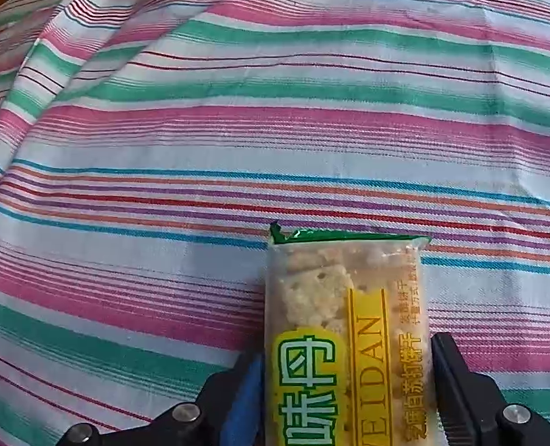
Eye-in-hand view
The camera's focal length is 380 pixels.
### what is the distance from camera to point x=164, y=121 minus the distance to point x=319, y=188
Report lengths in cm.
About 3 cm

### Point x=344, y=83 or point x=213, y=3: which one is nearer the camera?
Point x=344, y=83

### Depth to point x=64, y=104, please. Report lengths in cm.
About 19 cm

